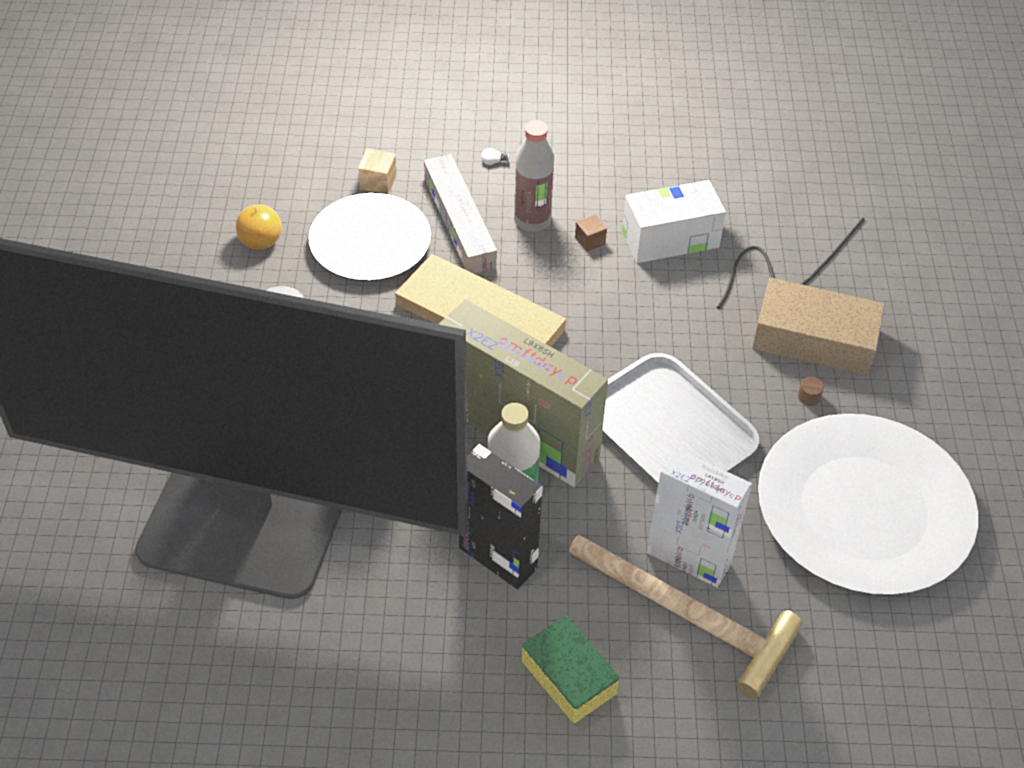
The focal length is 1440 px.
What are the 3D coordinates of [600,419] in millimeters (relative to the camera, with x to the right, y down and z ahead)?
(107, 43, 1734)

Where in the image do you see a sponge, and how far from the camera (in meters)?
(570, 669), 1.578 meters

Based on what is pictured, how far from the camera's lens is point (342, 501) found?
1.63 meters

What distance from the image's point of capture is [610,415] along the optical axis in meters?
1.85

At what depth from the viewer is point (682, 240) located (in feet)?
6.61

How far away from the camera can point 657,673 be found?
162.1cm

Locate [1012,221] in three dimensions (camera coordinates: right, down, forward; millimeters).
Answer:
(730, -237, 2096)

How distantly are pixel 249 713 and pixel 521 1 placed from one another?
133.5 centimetres

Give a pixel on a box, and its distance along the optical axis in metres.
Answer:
(673, 221), 1.980 metres

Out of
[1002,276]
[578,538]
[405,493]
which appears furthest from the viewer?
[1002,276]

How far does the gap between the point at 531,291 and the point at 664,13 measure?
67.5cm

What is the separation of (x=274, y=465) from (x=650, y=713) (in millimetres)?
501

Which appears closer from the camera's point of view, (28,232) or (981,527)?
(981,527)

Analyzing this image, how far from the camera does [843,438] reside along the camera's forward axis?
182.3cm

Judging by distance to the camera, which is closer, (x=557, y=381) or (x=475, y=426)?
(x=557, y=381)

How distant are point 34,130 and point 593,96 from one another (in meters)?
0.86

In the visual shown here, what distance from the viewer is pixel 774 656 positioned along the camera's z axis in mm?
1610

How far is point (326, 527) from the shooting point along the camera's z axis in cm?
172.4

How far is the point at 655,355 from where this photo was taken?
1.90 meters
